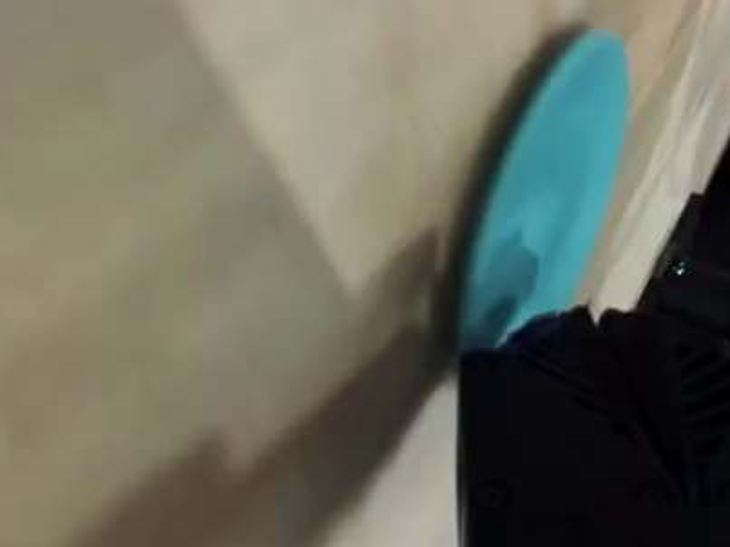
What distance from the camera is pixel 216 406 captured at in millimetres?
106

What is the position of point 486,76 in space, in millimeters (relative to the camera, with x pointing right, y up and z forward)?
(27, 43, 142)

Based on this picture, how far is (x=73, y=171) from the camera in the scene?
0.071 metres

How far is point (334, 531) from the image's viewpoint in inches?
6.37

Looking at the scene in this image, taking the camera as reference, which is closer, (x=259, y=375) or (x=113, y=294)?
(x=113, y=294)

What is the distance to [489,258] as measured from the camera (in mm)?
169

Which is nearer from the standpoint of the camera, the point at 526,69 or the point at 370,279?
the point at 370,279

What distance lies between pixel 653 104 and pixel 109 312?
0.290 meters

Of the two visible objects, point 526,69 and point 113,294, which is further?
point 526,69

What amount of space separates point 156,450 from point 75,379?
2.1cm

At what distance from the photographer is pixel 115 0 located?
0.067 meters

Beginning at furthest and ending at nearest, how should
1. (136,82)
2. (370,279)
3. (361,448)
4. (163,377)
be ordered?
(361,448) → (370,279) → (163,377) → (136,82)

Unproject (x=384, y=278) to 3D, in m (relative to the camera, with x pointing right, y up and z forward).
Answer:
(0.004, -0.001, 0.136)

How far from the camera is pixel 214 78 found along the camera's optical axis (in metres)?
0.081

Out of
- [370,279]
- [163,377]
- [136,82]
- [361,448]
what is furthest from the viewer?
[361,448]

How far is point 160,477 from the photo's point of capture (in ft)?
0.334

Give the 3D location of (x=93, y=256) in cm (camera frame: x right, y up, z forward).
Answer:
(-3.0, 0.2, 7.7)

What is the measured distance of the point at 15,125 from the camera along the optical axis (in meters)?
0.065

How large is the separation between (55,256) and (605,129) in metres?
0.188

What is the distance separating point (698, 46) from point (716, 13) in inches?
1.49

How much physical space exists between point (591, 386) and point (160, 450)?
98 millimetres

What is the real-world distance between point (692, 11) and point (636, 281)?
0.201m

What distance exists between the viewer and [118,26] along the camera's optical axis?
68mm
